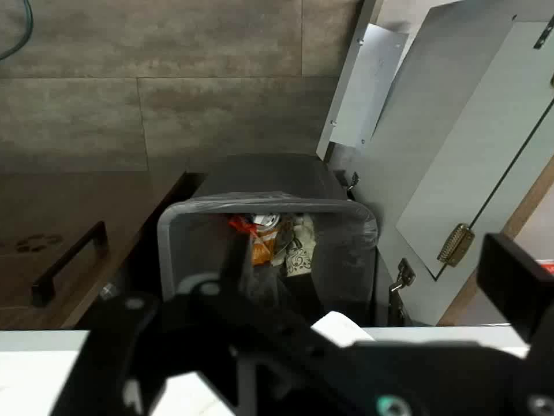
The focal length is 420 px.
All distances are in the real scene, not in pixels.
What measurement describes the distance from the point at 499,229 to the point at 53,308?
0.559 metres

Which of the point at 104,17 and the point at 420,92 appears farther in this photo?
the point at 104,17

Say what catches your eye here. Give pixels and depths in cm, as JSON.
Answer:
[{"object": "dark grey bin", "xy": [164, 243], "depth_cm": 75.6}]

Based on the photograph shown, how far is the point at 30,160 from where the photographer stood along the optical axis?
1215 mm

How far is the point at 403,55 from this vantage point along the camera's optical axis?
104.1 centimetres

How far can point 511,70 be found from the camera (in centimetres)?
54.4

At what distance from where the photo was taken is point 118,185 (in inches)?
41.73

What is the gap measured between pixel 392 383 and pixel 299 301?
896mm

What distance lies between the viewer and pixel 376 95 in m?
1.070

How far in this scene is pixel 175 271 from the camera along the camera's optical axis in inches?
30.72

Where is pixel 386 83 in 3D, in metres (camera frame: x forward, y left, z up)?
(1.060, -0.275, 0.313)

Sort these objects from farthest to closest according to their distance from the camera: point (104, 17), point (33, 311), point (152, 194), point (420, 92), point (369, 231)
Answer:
1. point (104, 17)
2. point (152, 194)
3. point (420, 92)
4. point (369, 231)
5. point (33, 311)

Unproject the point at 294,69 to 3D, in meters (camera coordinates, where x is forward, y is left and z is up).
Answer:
(1.139, -0.048, 0.372)

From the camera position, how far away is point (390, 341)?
1.494 feet

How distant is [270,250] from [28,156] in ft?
2.524

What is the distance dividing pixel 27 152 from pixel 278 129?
0.708 m

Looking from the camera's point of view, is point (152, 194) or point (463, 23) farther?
point (152, 194)

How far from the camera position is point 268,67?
3.729ft
